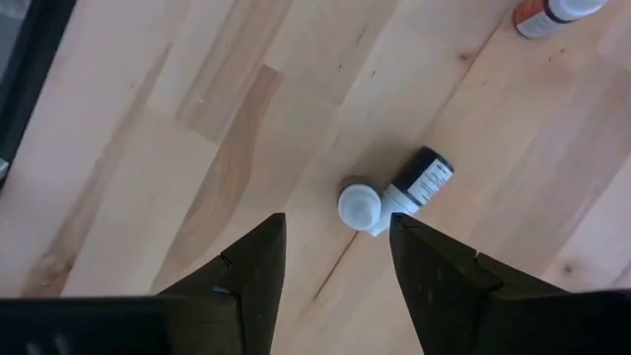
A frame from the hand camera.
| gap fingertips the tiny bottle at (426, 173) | 0.06 metres |
